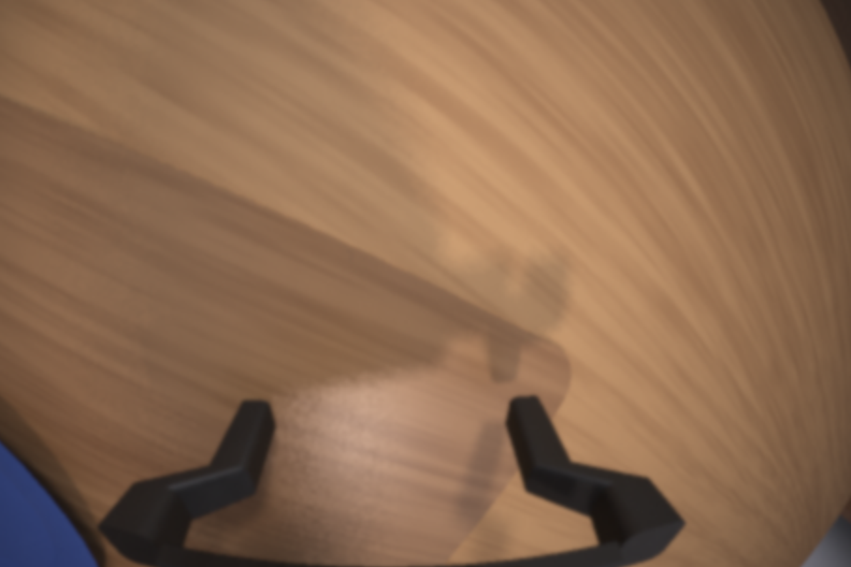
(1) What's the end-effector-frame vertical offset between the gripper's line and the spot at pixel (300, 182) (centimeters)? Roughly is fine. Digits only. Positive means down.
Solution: -6
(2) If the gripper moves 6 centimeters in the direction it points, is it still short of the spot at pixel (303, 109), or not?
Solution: no
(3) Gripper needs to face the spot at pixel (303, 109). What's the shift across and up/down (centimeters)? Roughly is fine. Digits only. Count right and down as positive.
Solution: (-2, -8)
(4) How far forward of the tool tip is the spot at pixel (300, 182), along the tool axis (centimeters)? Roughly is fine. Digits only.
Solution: 2
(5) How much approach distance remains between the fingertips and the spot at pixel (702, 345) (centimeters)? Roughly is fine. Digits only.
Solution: 3
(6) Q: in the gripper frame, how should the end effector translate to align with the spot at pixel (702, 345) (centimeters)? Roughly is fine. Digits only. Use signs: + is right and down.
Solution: (14, 0)
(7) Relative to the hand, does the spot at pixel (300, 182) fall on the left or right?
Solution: left
